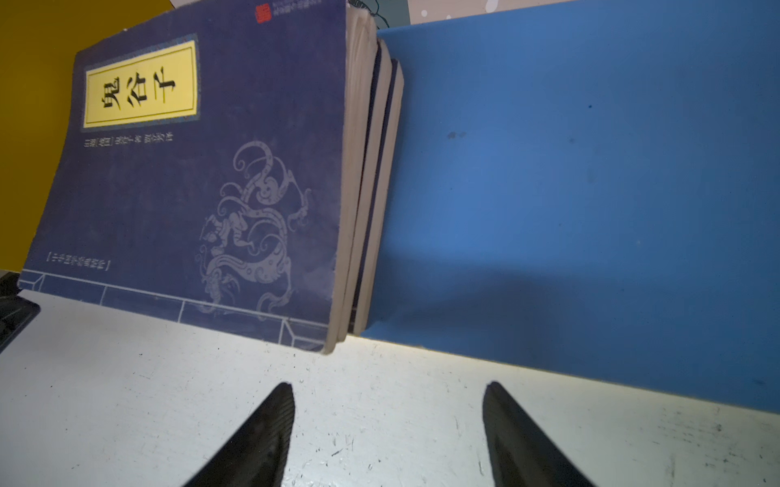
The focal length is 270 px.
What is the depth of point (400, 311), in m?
0.13
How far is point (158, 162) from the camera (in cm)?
13.1
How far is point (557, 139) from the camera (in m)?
0.14
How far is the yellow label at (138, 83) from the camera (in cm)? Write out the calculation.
Real size ≈ 3.2 cm
Endpoints: (135, 56), (144, 121)
Size in pixels = √((144 − 135)² + (121 − 56)²) = 66 px
Distance = focal length × real size / size in pixels = 270 × 3.2 / 66 = 13.1 cm
